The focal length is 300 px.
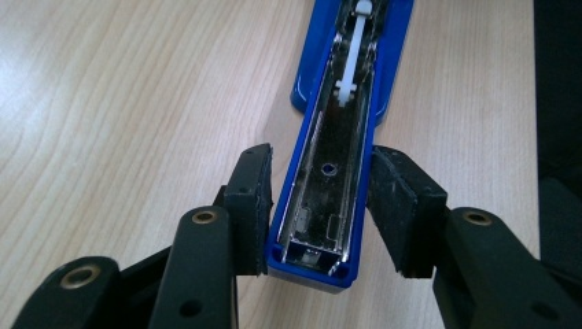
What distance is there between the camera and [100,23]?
0.579 feet

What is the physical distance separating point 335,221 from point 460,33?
0.158m

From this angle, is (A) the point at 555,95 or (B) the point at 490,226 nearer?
(B) the point at 490,226

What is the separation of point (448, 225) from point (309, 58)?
0.384ft

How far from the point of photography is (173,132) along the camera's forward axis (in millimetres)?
153

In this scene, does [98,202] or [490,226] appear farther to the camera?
[98,202]

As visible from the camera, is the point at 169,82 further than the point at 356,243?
Yes

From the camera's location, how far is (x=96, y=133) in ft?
0.498

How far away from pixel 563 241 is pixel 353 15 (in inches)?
7.54

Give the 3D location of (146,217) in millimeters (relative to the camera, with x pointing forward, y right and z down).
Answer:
(137, -67, 24)

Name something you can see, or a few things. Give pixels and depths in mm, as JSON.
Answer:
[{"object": "white plastic pusher", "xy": [352, 58], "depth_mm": 117}]

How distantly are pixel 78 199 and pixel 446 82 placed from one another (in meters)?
0.199

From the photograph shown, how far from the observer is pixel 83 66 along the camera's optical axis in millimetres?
166

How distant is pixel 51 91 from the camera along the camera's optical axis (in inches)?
6.30

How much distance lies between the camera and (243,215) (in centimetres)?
7.4

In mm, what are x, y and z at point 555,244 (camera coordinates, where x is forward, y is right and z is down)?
(185, 165, 50)

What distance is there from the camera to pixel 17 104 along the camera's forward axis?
0.514 feet

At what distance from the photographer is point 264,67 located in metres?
0.167
